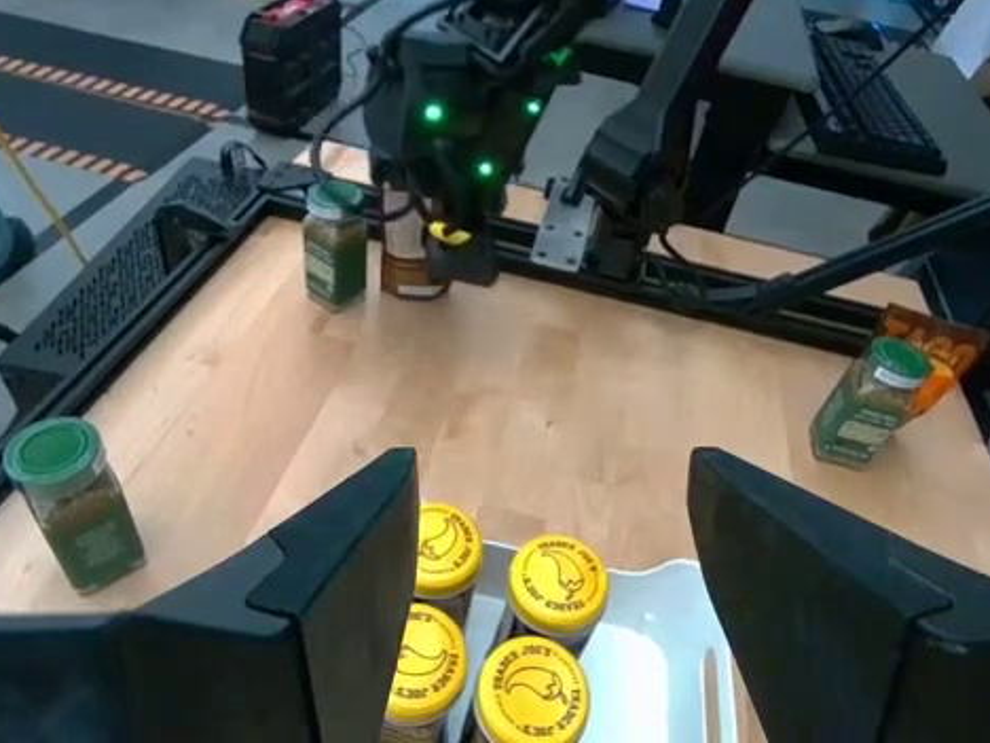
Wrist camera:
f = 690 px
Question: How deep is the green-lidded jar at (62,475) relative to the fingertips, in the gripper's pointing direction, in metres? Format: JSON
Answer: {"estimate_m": 0.205}

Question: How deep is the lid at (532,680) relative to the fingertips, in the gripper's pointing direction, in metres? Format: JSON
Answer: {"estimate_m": 0.133}

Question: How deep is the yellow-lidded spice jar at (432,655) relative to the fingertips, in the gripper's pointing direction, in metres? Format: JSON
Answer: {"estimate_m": 0.137}

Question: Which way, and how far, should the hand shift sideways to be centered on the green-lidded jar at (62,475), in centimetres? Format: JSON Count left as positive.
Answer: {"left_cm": 22.5}

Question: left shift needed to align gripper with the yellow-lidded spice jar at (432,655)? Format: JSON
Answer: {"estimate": true}

